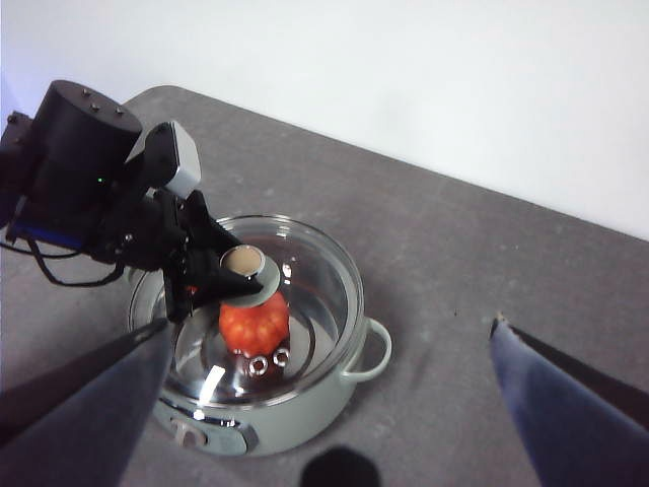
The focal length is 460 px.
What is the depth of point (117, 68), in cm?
108.6
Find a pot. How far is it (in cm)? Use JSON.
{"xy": [226, 403], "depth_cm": 40.4}
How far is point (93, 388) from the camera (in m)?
0.091
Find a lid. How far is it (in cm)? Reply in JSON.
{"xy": [213, 372], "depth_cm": 53.8}
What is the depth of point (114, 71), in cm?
109.7
